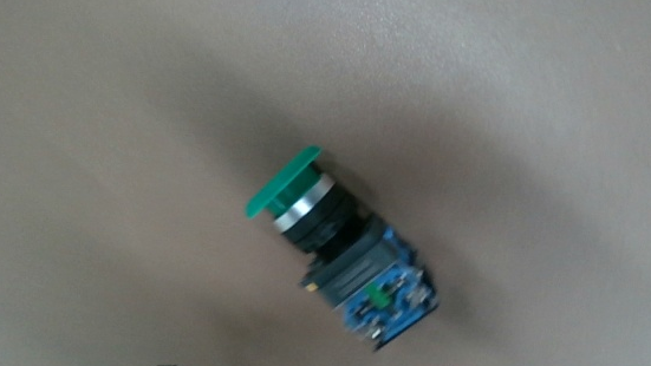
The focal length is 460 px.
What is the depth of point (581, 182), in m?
0.178
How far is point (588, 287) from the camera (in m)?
0.188
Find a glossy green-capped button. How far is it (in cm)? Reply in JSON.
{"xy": [299, 176], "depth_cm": 16.8}
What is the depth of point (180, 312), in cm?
21.7
